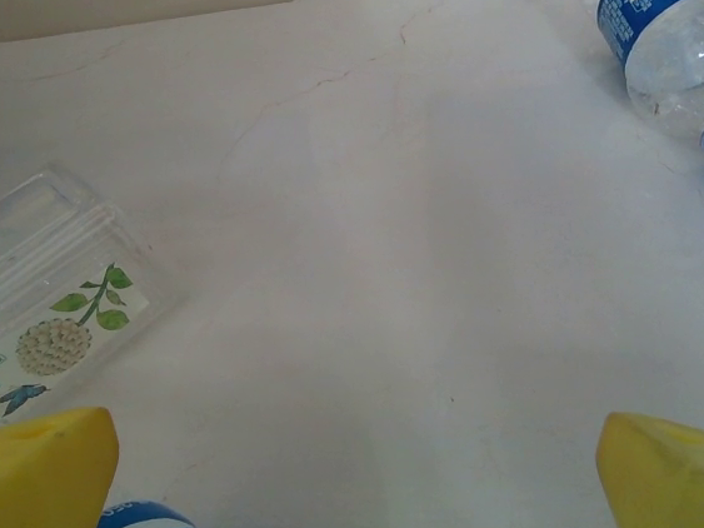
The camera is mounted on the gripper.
### Find the distance between the point at (216,33) and the camera. [inches]
Looking through the camera, the point at (216,33) is about 14.2 inches away.

### What's the camera depth reading for the point at (563,63) (inches)?
The point at (563,63) appears at a camera distance of 10.9 inches.

### Is the point at (490,294) nearer the camera than the point at (150,24) is? Answer yes or no.
Yes

### For this photo, is the point at (429,238) or the point at (489,91) closer to the camera?
Of the point at (429,238) and the point at (489,91), the lower depth value goes to the point at (429,238).

### Please tell me the depth of the point at (306,370) as seen from the camera. [inches]
The z-distance from the camera to the point at (306,370) is 6.9 inches.

### Measure the straight-line distance from the point at (563,63) to the point at (150,24). [inches]
The straight-line distance between the point at (563,63) and the point at (150,24) is 12.1 inches.

### how far is it the point at (216,33) to the point at (429,238)
[inches]
A string stretched from the point at (216,33) to the point at (429,238) would measure 10.2 inches.

### Give me the direct distance from the point at (489,91) to the point at (490,294). [inches]
The straight-line distance between the point at (489,91) and the point at (490,294) is 5.4 inches.

